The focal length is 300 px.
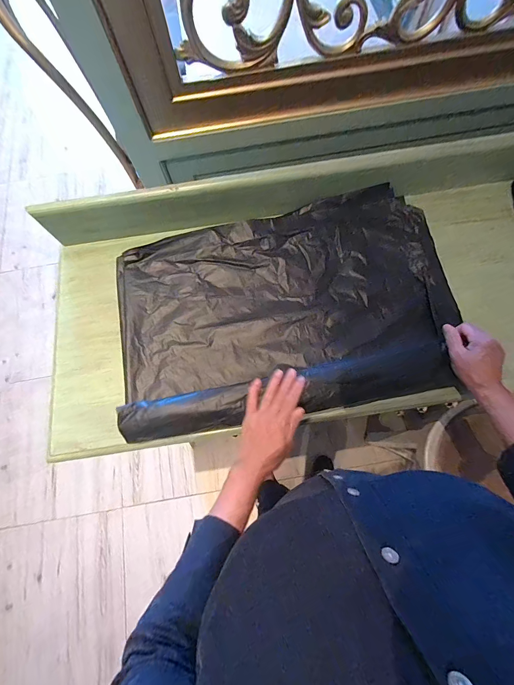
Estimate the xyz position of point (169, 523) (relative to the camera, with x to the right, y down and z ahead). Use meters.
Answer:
(-0.341, 0.704, 1.163)

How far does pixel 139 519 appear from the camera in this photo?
3.854 ft

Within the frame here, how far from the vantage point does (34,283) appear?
4.842 feet

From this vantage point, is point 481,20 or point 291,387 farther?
point 481,20

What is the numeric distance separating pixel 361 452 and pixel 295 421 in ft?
3.017

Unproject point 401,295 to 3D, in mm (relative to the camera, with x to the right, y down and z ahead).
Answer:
(258, -83, 535)

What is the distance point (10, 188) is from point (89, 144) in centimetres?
51.5

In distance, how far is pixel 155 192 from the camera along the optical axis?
543 mm

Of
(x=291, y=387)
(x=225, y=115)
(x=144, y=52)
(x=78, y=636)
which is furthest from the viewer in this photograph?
(x=78, y=636)

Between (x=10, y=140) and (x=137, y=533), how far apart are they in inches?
88.02

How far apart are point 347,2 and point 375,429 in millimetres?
1220

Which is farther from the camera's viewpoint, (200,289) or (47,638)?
(47,638)

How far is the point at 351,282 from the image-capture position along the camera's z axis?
552 mm

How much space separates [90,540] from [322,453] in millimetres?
967

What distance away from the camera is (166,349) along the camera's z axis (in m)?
0.538

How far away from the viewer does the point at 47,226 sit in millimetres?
583

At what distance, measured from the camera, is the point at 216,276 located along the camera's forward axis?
57.4 centimetres

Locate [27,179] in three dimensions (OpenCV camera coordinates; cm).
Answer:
(-130.3, -92.7, 170.4)

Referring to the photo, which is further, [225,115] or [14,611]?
[14,611]

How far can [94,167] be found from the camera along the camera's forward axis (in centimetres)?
165.3

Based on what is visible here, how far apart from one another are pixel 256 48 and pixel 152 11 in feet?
0.562

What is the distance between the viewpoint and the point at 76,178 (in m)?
1.642

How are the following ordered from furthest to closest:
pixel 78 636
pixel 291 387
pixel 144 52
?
pixel 78 636
pixel 144 52
pixel 291 387
